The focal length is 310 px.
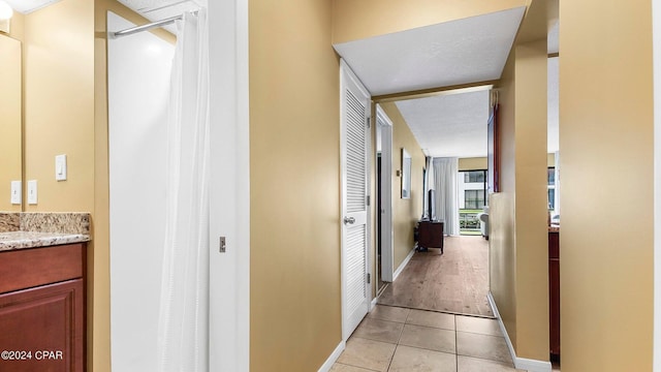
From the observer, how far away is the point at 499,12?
1.73 meters

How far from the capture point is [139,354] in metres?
1.74

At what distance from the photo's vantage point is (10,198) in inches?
68.0

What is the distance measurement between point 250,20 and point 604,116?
1252mm

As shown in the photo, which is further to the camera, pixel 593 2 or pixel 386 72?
pixel 386 72

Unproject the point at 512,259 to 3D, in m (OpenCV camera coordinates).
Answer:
(1.24, 0.50, 2.13)

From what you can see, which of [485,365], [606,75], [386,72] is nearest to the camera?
[606,75]

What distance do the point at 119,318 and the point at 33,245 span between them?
0.57 m

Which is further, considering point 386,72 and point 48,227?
point 386,72

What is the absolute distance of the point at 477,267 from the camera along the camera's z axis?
4.86 m

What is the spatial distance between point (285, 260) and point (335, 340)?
0.94 meters

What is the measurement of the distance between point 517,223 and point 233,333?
1825 millimetres

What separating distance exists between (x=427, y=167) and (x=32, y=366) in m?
8.96

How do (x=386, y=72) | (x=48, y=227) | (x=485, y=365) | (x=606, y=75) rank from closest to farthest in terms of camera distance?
(x=606, y=75)
(x=48, y=227)
(x=485, y=365)
(x=386, y=72)

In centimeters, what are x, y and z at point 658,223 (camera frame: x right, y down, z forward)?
(64, 7, 61)

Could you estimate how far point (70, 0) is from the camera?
1618 millimetres

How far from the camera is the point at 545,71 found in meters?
1.96

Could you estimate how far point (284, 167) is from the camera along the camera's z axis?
1.52 m

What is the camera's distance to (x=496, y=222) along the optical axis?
9.25ft

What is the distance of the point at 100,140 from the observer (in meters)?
1.59

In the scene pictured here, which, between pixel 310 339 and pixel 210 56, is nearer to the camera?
pixel 210 56

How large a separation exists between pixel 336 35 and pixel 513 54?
1.18m

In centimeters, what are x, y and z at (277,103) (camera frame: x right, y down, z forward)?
(-25, -38, 147)
